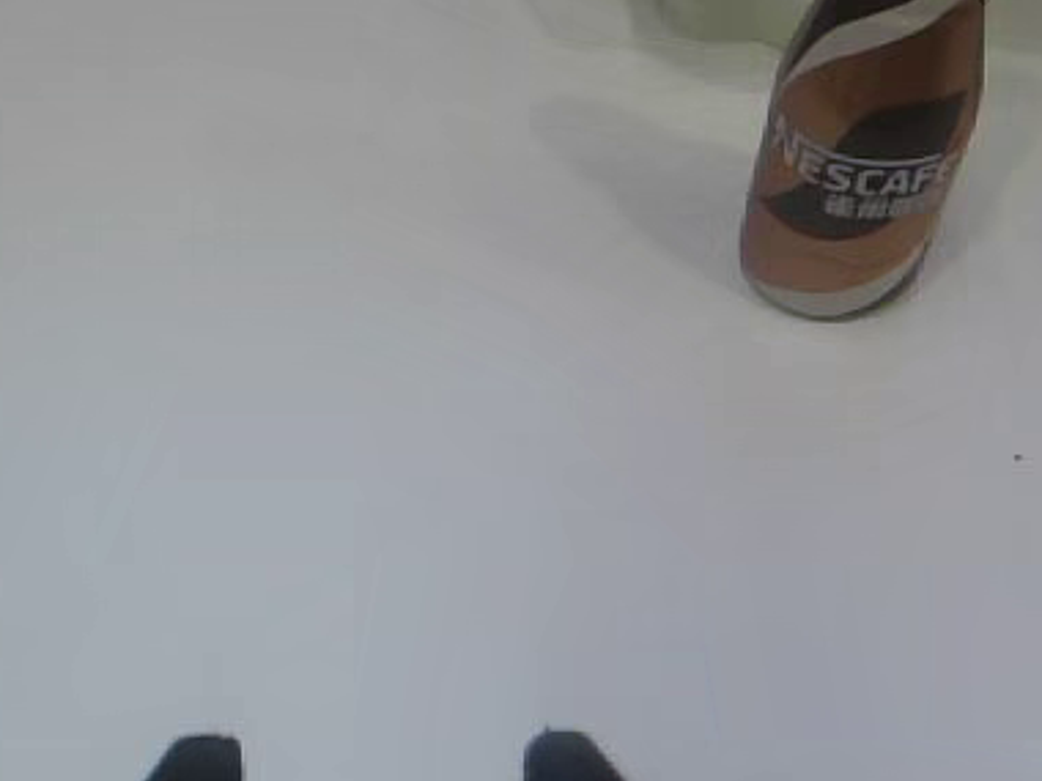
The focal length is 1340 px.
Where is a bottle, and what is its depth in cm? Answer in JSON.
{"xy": [876, 102], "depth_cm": 37.6}
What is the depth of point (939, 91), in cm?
37.1
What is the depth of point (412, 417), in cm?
42.9
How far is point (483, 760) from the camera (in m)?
0.36
